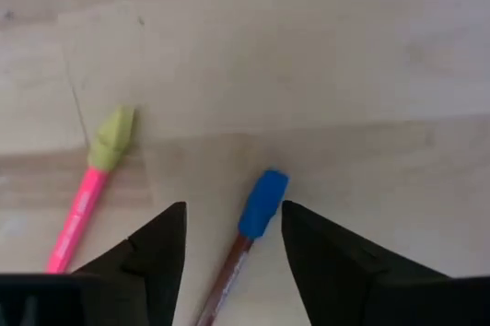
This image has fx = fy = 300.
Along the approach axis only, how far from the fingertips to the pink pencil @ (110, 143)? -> ~1.2 cm
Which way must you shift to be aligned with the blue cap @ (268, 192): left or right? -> right
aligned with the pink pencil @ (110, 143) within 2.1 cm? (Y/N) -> N
